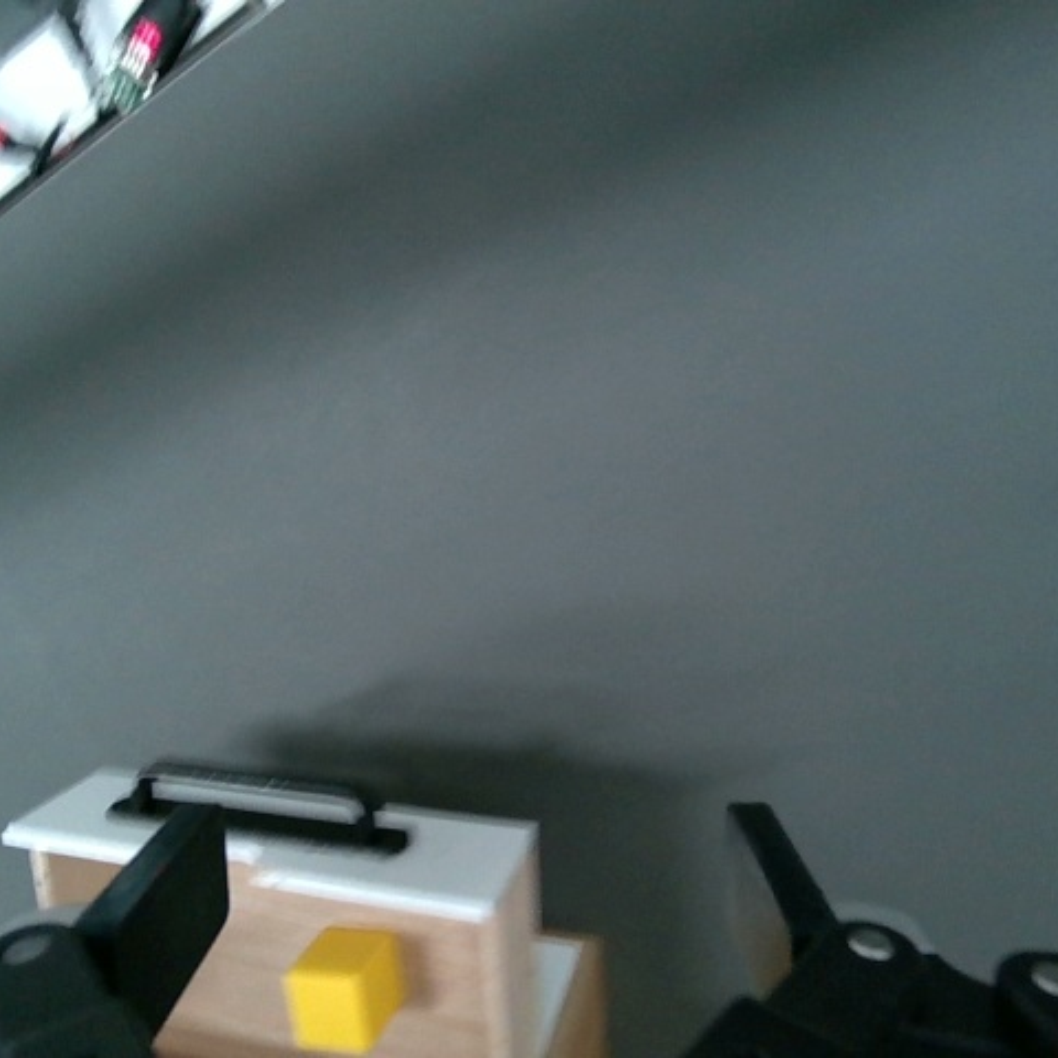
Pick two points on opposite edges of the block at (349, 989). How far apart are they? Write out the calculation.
Physical size ≈ 7.7 cm
Opposite edges: (283, 989), (404, 989)
Size in the image = 404 − 283 = 121 px
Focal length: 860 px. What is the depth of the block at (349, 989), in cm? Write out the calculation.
Distance = focal length × physical size ÷ size in the image = 860 × 7.7 ÷ 121 = 54.7 cm
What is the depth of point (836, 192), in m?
0.459
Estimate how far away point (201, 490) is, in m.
0.615
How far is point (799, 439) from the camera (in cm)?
49.6
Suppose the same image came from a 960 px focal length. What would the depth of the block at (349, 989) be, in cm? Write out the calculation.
Distance = focal length × physical size ÷ size in the image = 960 × 7.7 ÷ 121 = 61.1 cm
